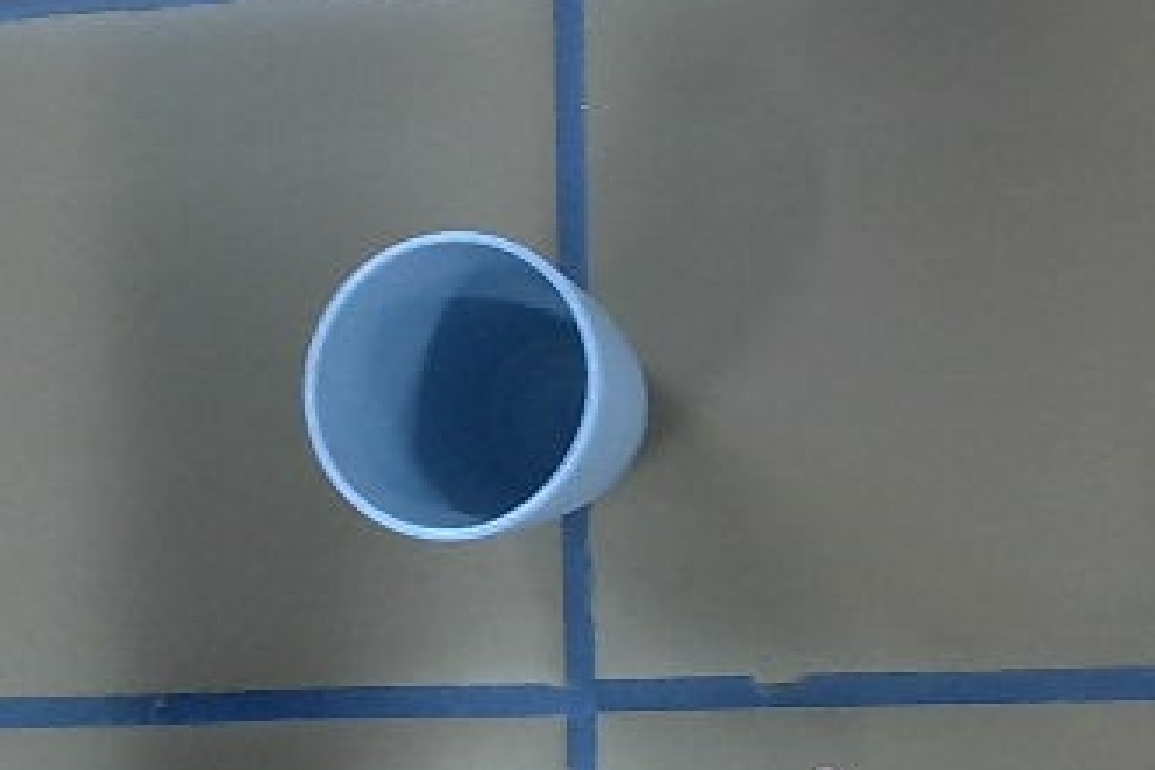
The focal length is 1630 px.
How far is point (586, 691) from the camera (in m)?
0.504
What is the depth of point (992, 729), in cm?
48.3
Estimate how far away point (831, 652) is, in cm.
49.3
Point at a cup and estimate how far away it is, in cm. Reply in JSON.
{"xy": [470, 383], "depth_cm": 50.2}
